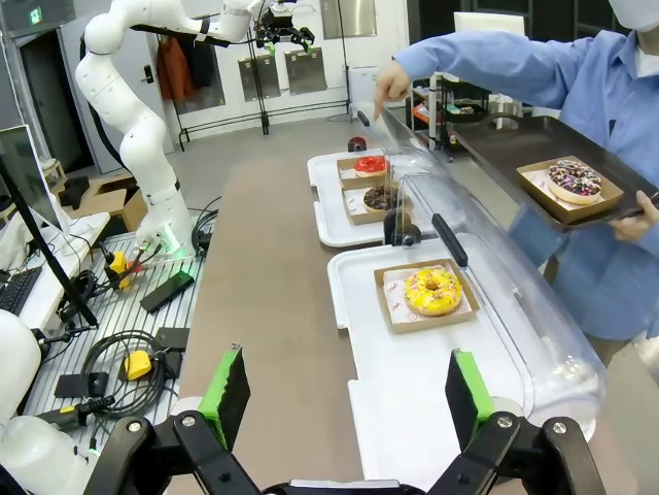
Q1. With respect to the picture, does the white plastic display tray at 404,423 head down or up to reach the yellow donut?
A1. Up

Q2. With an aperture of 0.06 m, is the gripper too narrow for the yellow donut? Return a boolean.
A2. True

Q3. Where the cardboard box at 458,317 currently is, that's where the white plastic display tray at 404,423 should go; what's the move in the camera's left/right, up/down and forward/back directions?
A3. Right by 0.103 m / up by 0.118 m / forward by 0.110 m

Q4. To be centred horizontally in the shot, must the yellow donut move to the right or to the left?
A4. Left

